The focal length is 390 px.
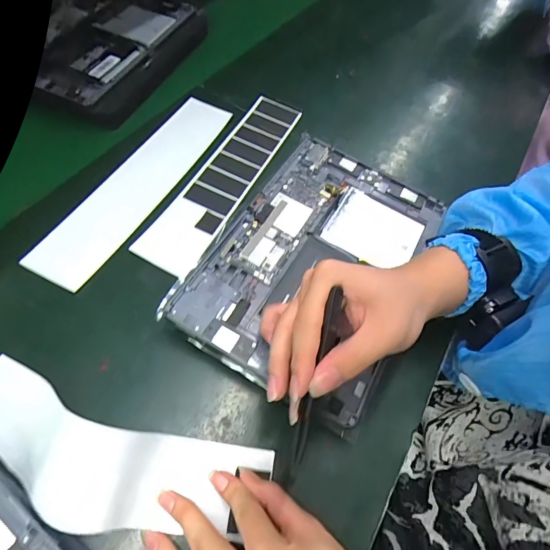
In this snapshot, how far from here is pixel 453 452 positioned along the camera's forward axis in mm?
278

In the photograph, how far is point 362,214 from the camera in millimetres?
411

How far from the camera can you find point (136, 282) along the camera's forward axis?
340 millimetres

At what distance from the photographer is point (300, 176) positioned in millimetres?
399

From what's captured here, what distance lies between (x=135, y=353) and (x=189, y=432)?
2.97 inches

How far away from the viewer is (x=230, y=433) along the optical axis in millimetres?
291

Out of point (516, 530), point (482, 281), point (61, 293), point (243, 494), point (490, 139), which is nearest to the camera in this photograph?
point (516, 530)

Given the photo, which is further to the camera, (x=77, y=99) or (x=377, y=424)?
(x=77, y=99)

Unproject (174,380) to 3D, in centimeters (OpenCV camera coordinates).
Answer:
(-7.9, 8.2, 30.8)

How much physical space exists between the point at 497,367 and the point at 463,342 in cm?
7.5

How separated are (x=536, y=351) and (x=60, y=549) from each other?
0.289m

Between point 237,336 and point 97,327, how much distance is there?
0.115m

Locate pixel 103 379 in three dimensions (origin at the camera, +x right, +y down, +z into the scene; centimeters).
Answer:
(-12.9, 7.9, 29.5)

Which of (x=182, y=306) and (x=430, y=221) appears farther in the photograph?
(x=430, y=221)

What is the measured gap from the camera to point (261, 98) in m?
0.482

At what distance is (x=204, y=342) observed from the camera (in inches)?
11.72

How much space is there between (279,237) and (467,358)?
7.14 inches

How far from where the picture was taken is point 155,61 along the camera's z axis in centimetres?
48.0

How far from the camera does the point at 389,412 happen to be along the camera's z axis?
1.141 ft

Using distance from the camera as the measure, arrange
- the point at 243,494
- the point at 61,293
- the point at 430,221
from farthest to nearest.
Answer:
the point at 430,221 > the point at 61,293 > the point at 243,494

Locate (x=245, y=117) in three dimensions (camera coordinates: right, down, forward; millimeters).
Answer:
(-34, -185, 463)

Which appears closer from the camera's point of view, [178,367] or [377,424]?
[178,367]

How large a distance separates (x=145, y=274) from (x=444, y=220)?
276mm
